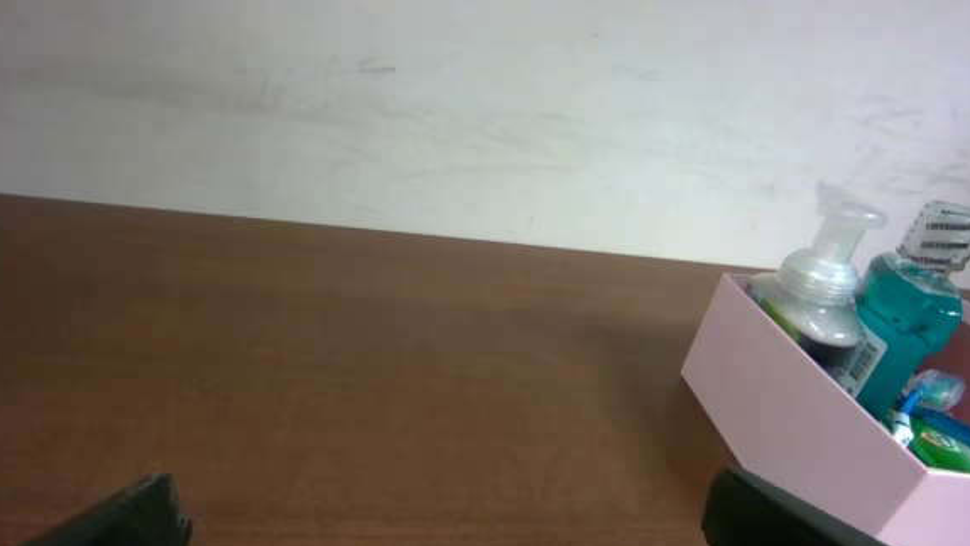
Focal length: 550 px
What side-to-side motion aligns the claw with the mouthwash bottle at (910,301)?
Right 26.7 cm
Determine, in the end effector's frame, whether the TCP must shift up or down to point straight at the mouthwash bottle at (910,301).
Down
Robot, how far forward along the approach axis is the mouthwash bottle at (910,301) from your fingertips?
Approx. 21.4 cm
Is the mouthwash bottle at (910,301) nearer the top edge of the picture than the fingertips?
Yes
